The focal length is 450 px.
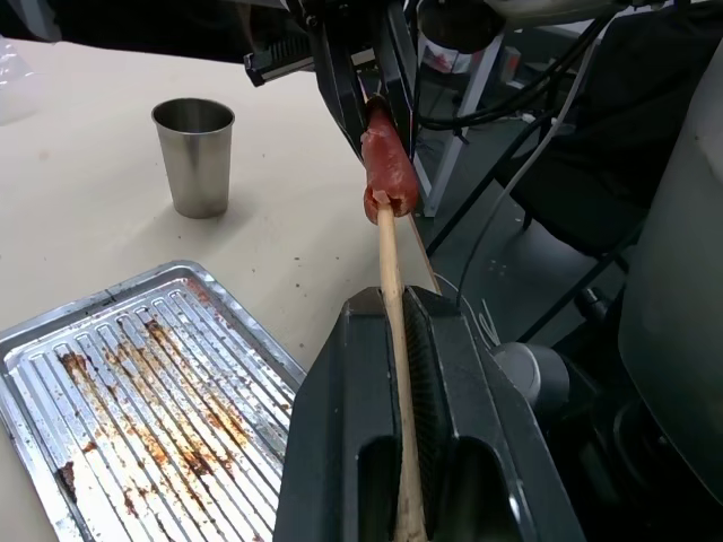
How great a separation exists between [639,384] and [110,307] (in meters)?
0.364

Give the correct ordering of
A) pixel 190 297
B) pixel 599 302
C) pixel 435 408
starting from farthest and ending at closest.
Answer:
pixel 599 302, pixel 190 297, pixel 435 408

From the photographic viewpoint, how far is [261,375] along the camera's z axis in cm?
25.9

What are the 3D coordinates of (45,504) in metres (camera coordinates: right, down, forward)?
(-0.140, 0.104, 0.196)

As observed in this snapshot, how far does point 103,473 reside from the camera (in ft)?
0.689

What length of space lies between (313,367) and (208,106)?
35.4 cm

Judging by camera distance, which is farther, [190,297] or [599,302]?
[599,302]

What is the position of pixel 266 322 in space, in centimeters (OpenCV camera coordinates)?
(-6.1, 3.2, 28.8)

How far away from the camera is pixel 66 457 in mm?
213

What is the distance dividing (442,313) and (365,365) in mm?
18

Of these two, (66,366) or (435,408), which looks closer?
(435,408)

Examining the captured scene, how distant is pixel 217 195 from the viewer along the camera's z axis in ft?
1.195

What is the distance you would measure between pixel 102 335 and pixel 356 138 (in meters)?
0.197

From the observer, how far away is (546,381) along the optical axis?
440 mm

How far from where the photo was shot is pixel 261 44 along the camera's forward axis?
245mm

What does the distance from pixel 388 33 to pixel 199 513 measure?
0.744ft

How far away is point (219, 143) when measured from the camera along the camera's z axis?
34.2cm

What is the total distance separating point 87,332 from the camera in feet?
0.863

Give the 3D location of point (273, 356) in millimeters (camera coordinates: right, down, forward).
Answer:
(-52, 50, 267)

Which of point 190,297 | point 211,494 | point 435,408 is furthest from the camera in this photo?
point 190,297

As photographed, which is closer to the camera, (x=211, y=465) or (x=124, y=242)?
(x=211, y=465)

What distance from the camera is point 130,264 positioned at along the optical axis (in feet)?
1.017

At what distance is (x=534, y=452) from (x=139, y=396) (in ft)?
0.771
